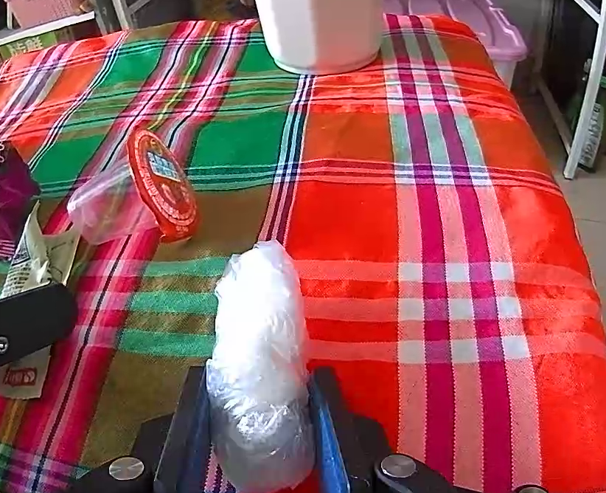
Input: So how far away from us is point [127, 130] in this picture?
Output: 238 millimetres
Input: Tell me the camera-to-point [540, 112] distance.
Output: 1072 millimetres
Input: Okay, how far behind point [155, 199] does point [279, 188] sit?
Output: 31 millimetres
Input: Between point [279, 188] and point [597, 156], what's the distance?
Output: 1013 millimetres
